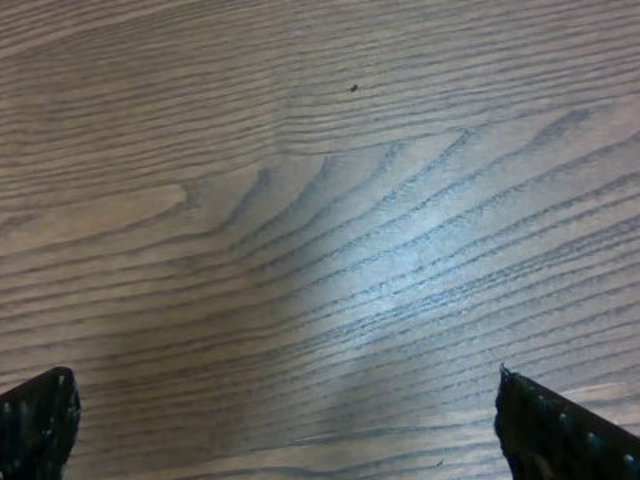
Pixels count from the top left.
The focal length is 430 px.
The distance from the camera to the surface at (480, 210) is 8 in.
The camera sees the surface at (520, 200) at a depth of 8 in.
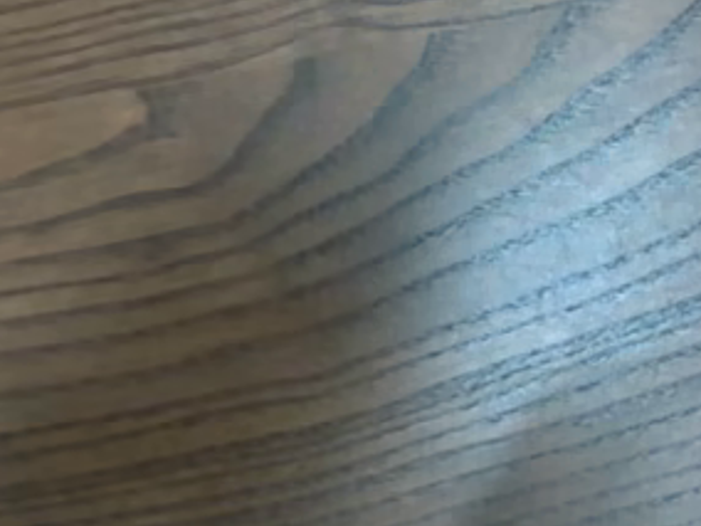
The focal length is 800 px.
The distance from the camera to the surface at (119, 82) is 7 in.
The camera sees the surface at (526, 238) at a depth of 7 in.
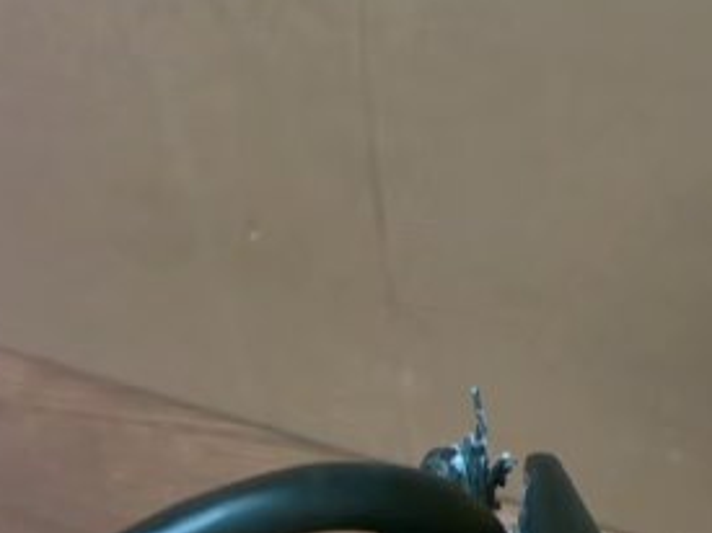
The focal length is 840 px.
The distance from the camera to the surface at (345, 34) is 17 in.
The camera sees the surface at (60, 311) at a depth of 30 in.
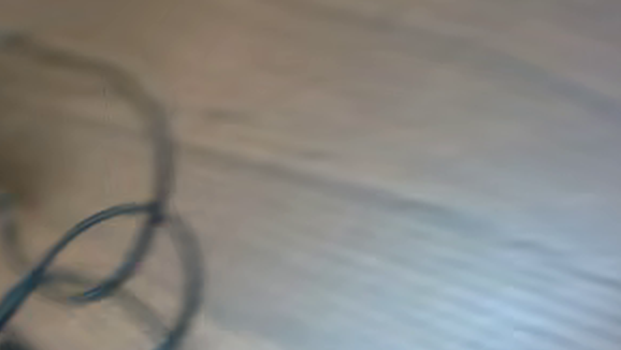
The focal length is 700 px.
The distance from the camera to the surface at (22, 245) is 18 in.
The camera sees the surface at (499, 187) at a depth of 16 in.
